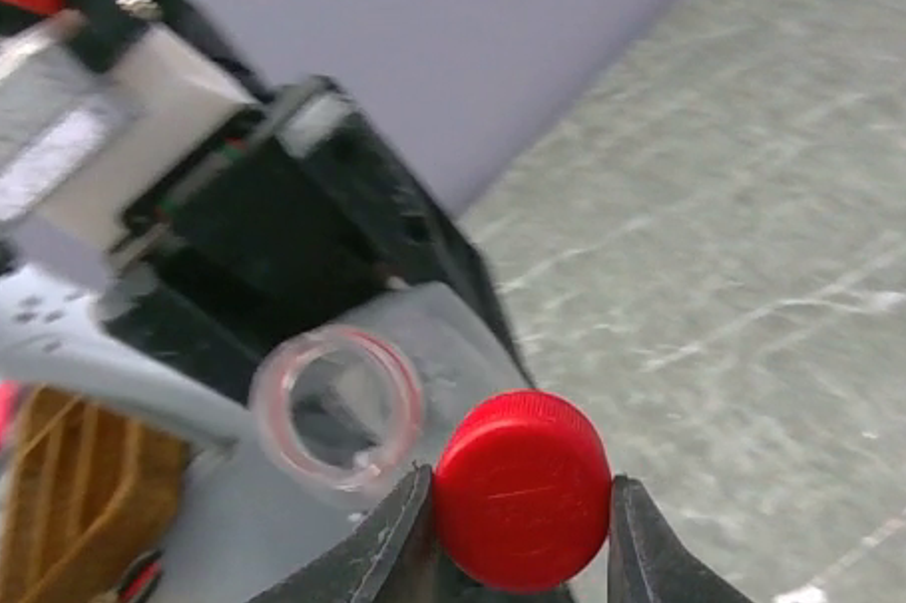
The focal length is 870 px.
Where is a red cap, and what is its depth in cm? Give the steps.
Location: (522, 478)
Edges: (522, 393), (522, 592)
Apparent size = 592 - 393 = 199 px
True size ≈ 3.2 cm
Distance = focal length · true size / apparent size = 870 · 3.2 / 199 = 14.0 cm
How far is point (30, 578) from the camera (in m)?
0.977
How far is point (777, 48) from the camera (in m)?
0.653
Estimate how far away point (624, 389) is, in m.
0.603
